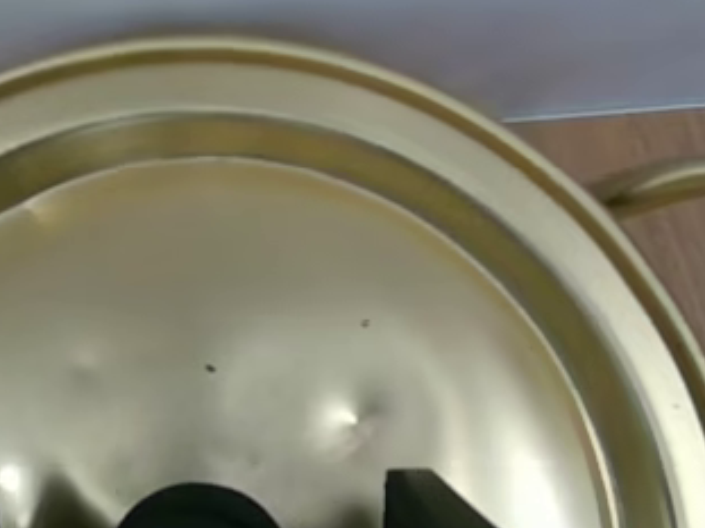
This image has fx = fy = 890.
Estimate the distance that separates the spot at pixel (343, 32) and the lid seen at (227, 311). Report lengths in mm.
~58 mm

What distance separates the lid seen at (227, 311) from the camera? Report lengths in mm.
~140 mm

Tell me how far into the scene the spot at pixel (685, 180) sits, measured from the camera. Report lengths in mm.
~141 mm

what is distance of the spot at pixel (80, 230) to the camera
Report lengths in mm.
~142 mm

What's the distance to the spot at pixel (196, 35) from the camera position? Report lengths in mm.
~145 mm

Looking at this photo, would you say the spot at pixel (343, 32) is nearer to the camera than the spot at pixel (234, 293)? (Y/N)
N

